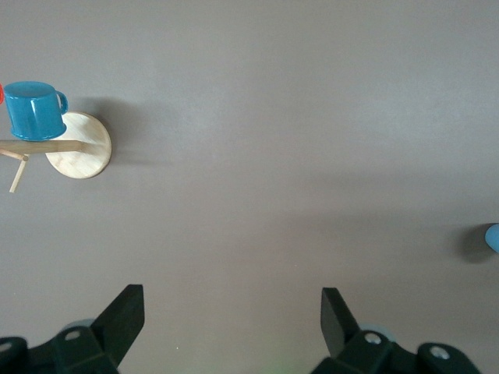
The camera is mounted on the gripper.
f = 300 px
The depth of the blue cup at [35, 111] is 17in.
A grasp on the blue cup at [35, 111] requires a jaw opening of about 4in.
